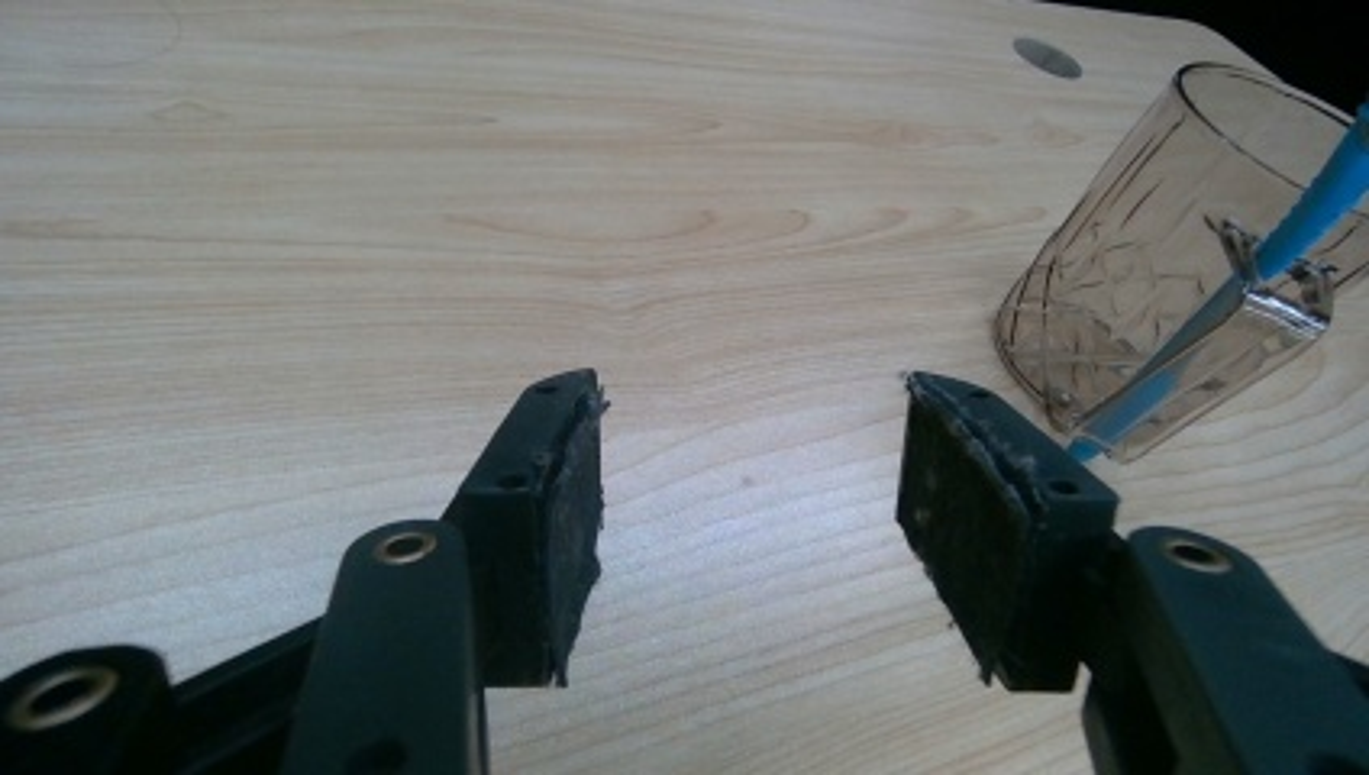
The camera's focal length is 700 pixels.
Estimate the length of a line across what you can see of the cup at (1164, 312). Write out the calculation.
Actual span: about 13.0 cm
Opposite edges: (1073, 436), (1320, 105)
Apparent span = sqrt((1320 - 1073)^2 + (436 - 105)^2) = 413 px
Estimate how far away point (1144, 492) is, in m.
0.24
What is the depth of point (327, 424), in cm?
18.2
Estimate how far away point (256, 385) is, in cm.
18.4
